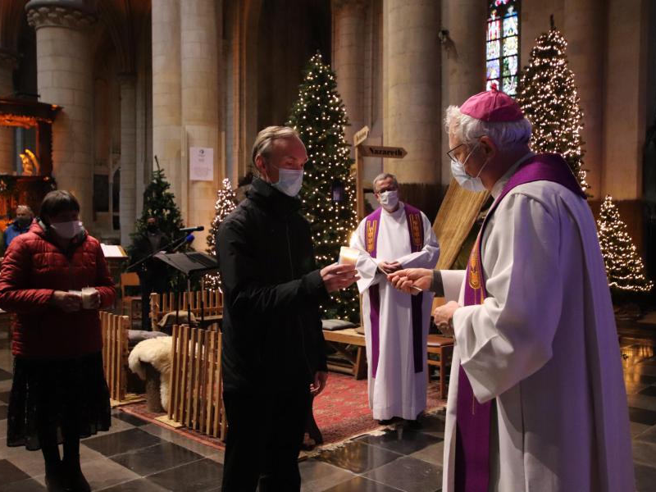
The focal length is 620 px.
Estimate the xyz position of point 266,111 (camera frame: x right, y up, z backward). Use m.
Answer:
(-2.25, 4.97, -22.72)

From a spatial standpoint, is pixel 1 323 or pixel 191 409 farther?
pixel 1 323

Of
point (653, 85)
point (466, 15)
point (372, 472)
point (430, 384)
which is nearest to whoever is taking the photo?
point (372, 472)

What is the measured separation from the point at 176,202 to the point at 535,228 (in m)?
13.7

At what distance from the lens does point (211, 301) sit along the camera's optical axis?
860 centimetres

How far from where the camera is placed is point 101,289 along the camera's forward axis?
13.1 feet

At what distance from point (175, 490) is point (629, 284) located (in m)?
10.7

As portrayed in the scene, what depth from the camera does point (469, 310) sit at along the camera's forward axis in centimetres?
202

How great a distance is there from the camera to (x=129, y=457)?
479 cm

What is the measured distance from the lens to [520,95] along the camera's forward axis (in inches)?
478

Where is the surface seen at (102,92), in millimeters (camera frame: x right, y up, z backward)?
(-11790, 8026, -32284)

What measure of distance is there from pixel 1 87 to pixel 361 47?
42.8 feet

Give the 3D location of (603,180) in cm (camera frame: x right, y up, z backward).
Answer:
(634, 150, -1411)

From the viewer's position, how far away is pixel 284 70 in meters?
23.3

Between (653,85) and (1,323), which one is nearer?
(1,323)

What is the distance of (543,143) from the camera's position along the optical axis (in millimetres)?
11522

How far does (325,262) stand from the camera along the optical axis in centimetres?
941

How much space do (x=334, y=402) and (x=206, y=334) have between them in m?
1.87

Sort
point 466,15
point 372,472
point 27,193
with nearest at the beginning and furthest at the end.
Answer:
point 372,472 < point 466,15 < point 27,193

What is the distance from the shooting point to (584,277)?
198 centimetres

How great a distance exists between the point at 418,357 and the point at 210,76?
1089 cm

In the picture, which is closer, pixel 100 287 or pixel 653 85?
pixel 100 287

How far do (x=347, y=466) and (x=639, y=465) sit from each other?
2.18 m
